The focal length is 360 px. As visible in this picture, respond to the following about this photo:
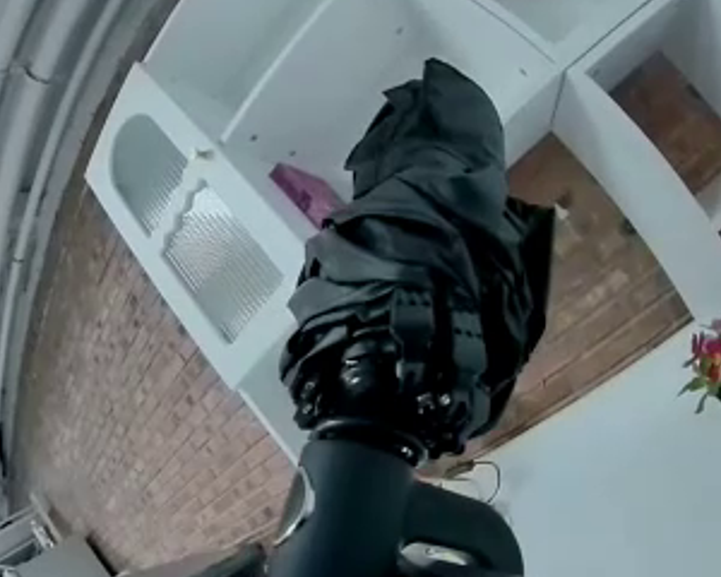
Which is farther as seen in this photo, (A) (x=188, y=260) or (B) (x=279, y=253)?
(A) (x=188, y=260)

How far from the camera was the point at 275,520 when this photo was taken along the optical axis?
1052 millimetres

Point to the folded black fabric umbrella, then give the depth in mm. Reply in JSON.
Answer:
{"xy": [426, 270], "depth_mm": 102}

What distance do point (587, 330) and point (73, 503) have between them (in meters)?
2.93

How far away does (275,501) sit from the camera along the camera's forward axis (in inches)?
41.21

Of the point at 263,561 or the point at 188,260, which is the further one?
the point at 188,260

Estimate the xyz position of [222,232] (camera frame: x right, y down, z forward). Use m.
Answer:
(-0.237, -0.105, 0.618)

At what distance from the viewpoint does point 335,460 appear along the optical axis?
0.08 metres

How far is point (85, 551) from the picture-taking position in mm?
1588

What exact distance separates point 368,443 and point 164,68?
3.019 feet

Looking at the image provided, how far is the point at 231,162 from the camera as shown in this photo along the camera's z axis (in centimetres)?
59.3

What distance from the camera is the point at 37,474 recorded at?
1.93 meters

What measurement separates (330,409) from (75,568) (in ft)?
9.33

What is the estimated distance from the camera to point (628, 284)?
680mm

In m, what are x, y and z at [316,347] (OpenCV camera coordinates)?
(-0.012, 0.016, 0.098)

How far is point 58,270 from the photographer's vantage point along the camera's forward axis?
1.42 metres

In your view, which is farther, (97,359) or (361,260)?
(97,359)

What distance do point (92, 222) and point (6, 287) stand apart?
69.0cm
